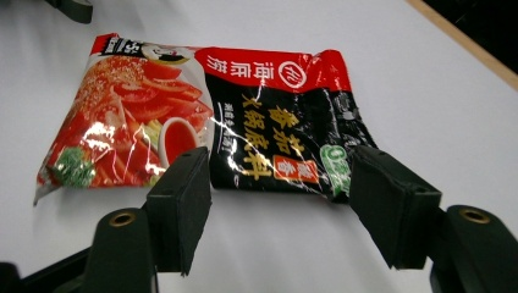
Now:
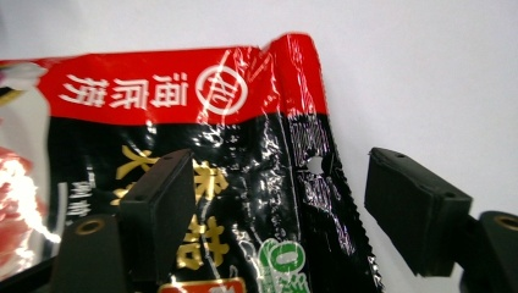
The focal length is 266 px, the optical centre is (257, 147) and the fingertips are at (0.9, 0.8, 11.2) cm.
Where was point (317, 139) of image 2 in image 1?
[346, 103]
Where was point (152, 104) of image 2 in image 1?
[254, 76]
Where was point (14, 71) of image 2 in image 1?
[178, 49]
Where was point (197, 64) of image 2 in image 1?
[278, 59]
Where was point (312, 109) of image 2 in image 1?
[343, 89]
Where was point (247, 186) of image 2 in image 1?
[310, 122]
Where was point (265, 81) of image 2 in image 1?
[316, 72]
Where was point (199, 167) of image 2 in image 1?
[282, 111]
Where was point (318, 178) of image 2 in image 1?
[348, 121]
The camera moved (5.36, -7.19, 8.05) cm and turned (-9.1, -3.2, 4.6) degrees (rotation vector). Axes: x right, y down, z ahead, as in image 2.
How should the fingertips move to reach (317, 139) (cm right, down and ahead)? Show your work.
In image 1: (346, 103)
Lens distortion: small
Corrected for the turn = (346, 103) rotated by (9.1, 3.2, -4.6) degrees = (361, 48)
Shift in y = 48 - 139 = -91 px
Pixels from centre = 48 - 147 = -99 px
Depth = (focal length · move down - pixels from centre · move ahead) / shift = (266 · (-7.19) - (-99) · 8.05) / (-91) = (-1912.54 - (-796.95)) / (-91) = -1115.59 / (-91) = 12.3 cm
Right of the camera = (x - centre x) · depth / focal length = (317 - 257) · 12.3 / 266 = 2.8 cm
Down from the camera = (y - centre y) · depth / focal length = (139 - 147) · 12.3 / 266 = -0.4 cm
Offset = (right, down, depth) - fingertips = (2.8, -0.4, 12.3) - (0.9, 0.8, 11.2) = (1.9, -1.2, 1.1) cm
Between the fingers? maybe
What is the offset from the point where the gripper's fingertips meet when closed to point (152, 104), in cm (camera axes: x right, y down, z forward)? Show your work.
In image 1: (254, 76)
Lens distortion: small
Corrected for the turn = (254, 76) rotated by (9.1, 3.2, -4.6) degrees = (261, 28)
Shift in x = 261 - 152 = 109 px
Pixels from centre = 261 - 257 = 4 px
Depth = (focal length · move right - pixels from centre · move ahead) / shift = (266 · 5.36 - 4 · 8.05) / 109 = (1425.76 - 32.2) / 109 = 1393.56 / 109 = 12.8 cm
Right of the camera = (x - centre x) · depth / focal length = (152 - 257) · 12.8 / 266 = -5.1 cm
Down from the camera = (y - centre y) · depth / focal length = (104 - 147) · 12.8 / 266 = -2.1 cm
Offset = (right, down, depth) - fingertips = (-5.1, -2.1, 12.8) - (0.9, 0.8, 11.2) = (-6.0, -2.9, 1.6) cm
Between the fingers? no
